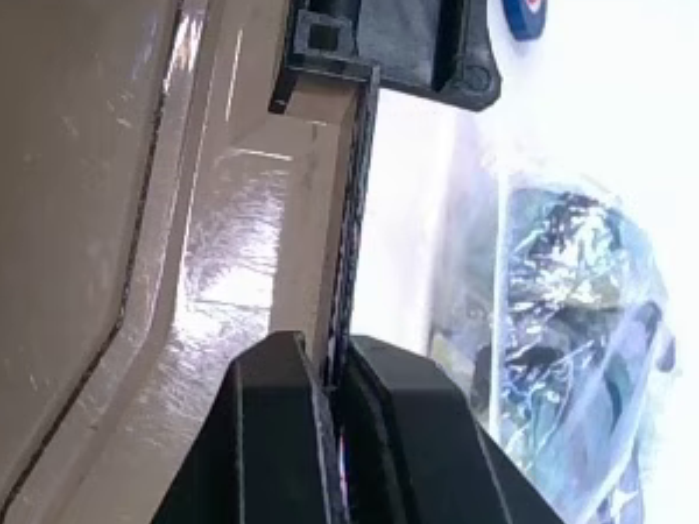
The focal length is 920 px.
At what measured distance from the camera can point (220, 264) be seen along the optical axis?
0.386 feet

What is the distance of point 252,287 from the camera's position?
11.7cm

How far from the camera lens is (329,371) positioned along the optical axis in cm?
9.9

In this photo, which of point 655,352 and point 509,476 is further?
point 655,352

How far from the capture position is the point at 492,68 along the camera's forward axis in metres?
0.130

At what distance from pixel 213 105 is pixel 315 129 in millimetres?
14

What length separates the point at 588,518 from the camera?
51.2 centimetres

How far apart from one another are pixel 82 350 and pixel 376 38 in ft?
0.185

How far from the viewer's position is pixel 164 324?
115 mm

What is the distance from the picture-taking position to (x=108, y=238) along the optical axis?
117mm

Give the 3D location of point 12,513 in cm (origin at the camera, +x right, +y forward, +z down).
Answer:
(-4.0, 10.4, 3.0)

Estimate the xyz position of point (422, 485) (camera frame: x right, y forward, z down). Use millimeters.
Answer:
(5, 70, 17)

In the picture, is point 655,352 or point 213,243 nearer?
point 213,243

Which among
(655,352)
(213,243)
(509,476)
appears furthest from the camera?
(655,352)

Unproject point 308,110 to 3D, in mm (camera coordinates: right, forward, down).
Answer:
(-6, 125, -20)

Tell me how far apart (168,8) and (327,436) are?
0.251 feet

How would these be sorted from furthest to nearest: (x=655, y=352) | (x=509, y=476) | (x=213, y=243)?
(x=655, y=352), (x=213, y=243), (x=509, y=476)

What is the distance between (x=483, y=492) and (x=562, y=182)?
0.432m

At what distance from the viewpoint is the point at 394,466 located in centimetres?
7.2

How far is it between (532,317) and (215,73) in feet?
1.128

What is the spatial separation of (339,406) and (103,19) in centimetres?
7.0

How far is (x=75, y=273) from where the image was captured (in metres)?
0.115
